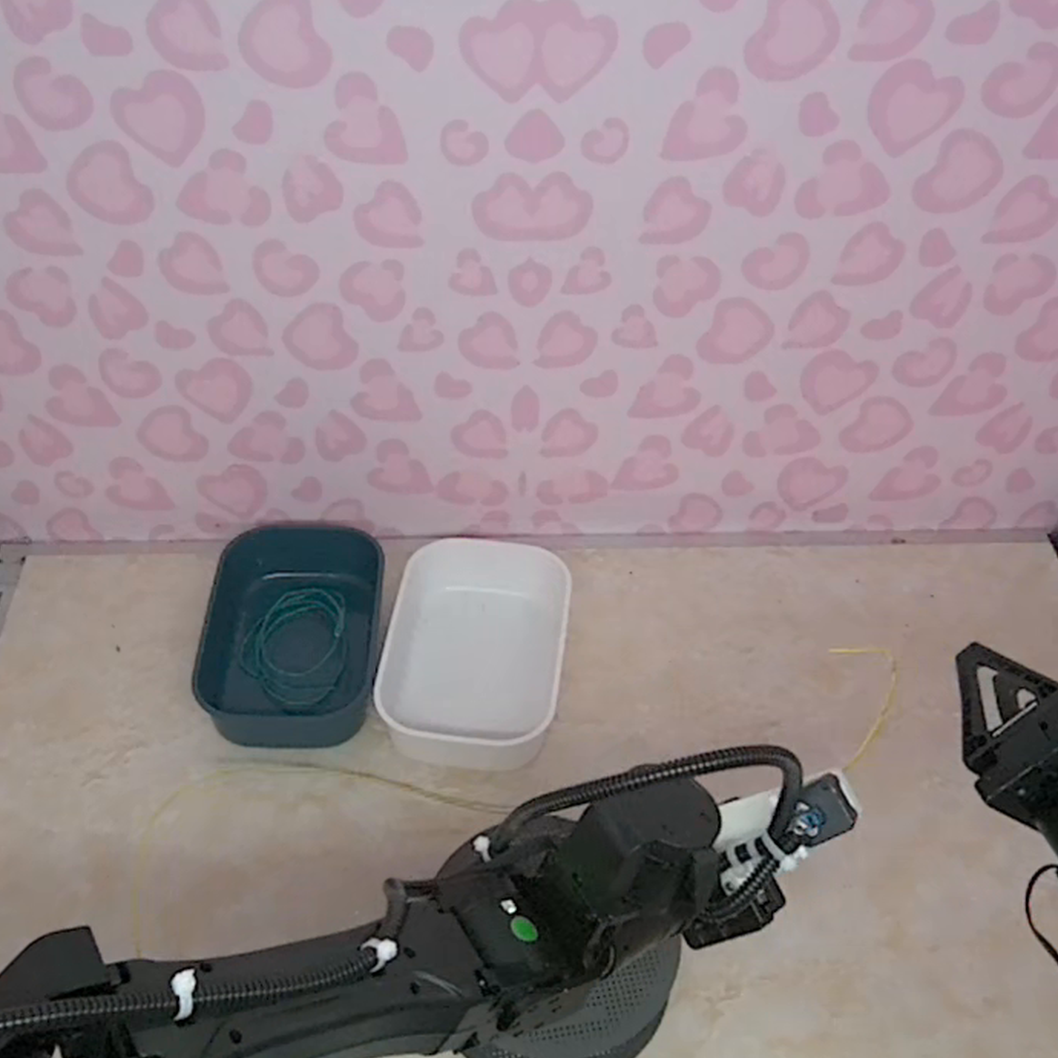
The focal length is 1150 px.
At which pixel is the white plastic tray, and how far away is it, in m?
(474, 647), 1.160 m
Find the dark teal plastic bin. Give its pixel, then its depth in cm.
(290, 649), 116.3 cm
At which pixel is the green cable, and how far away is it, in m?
(301, 692), 1.093 m
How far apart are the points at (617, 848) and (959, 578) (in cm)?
80.0
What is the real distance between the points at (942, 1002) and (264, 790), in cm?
59.3
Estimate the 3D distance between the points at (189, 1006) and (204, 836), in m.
0.550
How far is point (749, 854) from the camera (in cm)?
63.6
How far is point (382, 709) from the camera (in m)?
1.018
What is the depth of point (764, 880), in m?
0.681
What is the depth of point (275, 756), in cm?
105.0
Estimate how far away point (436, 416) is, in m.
1.145
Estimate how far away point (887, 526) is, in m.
1.261
